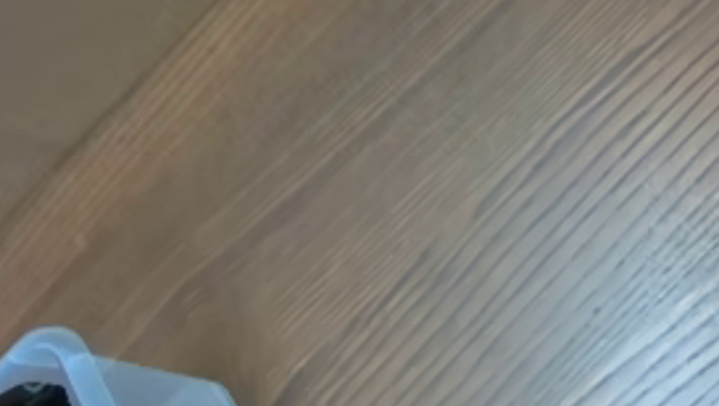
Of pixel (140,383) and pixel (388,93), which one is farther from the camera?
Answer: Pixel (388,93)
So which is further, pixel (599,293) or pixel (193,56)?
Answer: Pixel (193,56)
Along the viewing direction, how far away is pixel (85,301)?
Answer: 62.6 centimetres
